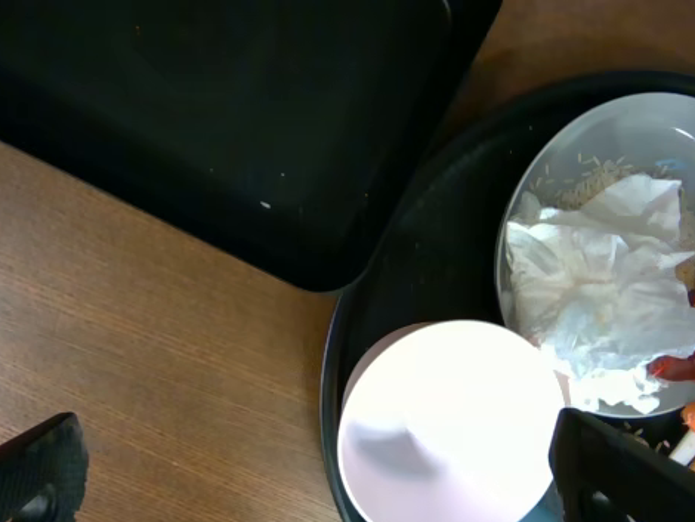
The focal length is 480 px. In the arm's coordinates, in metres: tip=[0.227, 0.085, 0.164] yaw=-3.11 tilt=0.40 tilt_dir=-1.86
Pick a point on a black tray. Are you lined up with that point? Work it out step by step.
Black tray: at (428, 283)
Going straight down, the gripper lands at: (279, 303)
Gap right in the picture ≈ 0.085 m
Gap up in the picture ≈ 0.010 m
Picture right, in the arm's axes = (cos(yaw), sin(yaw)) = (cos(-3.11), sin(-3.11)) = (-1.000, -0.032)
Picture up, in the arm's axes = (-sin(yaw), cos(yaw)) = (0.032, -1.000)
Move = gap right × picture right + gap up × picture up = 0.085 × (-1.000, -0.032) + 0.010 × (0.032, -1.000) = (-0.085, -0.013) m
New position = tip + move = (0.227, 0.085) + (-0.085, -0.013) = (0.142, 0.072) m
Distance to move = √((-0.085)² + (-0.013)²) = 0.086 m
Lined up (within 0.02 m)? 0.086 ≥ 0.02, so no
